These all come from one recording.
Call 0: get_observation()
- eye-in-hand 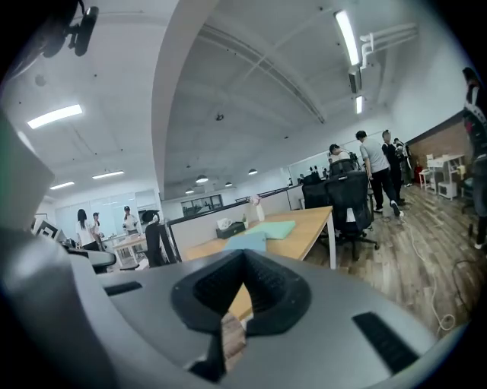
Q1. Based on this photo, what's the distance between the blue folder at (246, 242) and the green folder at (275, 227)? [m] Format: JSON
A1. {"value_m": 0.29}

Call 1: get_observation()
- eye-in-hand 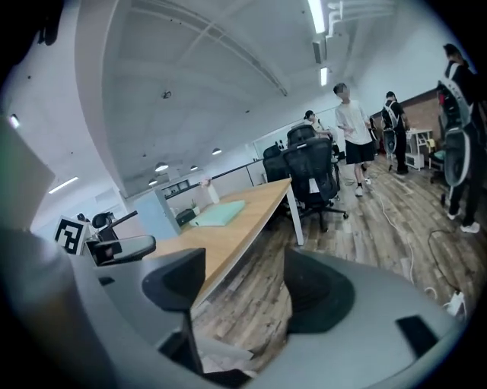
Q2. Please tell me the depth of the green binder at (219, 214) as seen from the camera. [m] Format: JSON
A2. {"value_m": 0.66}

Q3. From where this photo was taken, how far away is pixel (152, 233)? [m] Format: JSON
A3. {"value_m": 0.64}

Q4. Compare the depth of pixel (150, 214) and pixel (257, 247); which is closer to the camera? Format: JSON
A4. {"value": "pixel (150, 214)"}

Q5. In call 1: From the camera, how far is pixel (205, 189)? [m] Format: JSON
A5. {"value_m": 1.21}

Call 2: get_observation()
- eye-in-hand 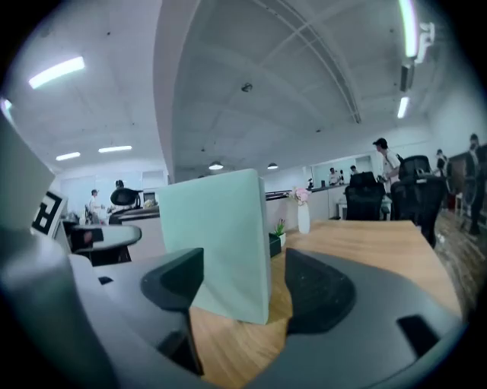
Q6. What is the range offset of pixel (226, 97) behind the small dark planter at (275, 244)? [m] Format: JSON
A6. {"value_m": 2.02}

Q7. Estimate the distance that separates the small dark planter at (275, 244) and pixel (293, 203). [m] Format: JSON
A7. {"value_m": 0.42}

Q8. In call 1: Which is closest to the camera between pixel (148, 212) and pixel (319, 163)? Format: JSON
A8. {"value": "pixel (148, 212)"}

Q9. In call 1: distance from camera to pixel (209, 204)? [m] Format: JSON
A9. {"value_m": 1.19}

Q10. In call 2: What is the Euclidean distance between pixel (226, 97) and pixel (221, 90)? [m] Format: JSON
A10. {"value_m": 0.28}

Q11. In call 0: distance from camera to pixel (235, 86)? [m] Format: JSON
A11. {"value_m": 2.13}

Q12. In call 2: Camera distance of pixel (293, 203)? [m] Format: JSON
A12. {"value_m": 0.80}

